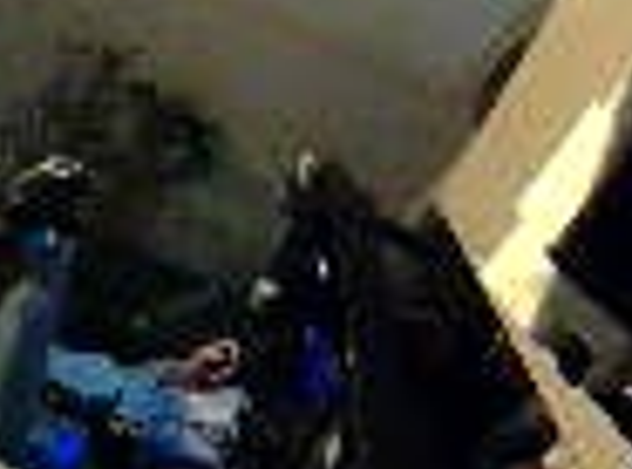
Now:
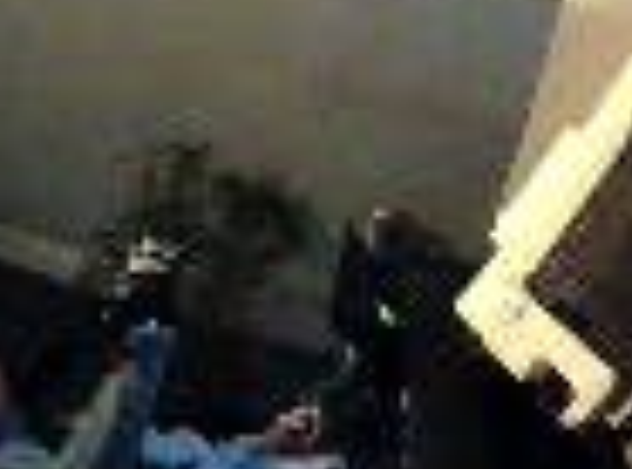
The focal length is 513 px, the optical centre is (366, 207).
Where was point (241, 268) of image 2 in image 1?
[144, 184]
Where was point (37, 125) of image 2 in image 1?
out of view
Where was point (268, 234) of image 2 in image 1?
[178, 152]
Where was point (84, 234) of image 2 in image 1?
out of view
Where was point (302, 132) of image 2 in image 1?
[229, 54]
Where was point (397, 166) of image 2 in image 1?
[321, 101]
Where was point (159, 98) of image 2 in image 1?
out of view
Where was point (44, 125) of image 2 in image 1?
out of view
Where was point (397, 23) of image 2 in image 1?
out of view
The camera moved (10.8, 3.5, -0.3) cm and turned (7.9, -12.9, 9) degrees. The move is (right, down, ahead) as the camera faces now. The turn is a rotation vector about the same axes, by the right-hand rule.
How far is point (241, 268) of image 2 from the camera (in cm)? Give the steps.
Match in image 1: (144, 184)
Lens distortion: too large to triangulate
Estimated depth ≈ 229.8 cm
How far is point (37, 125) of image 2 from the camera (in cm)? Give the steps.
Match in image 1: out of view, so can't triangulate
Estimated depth ≈ 207.7 cm
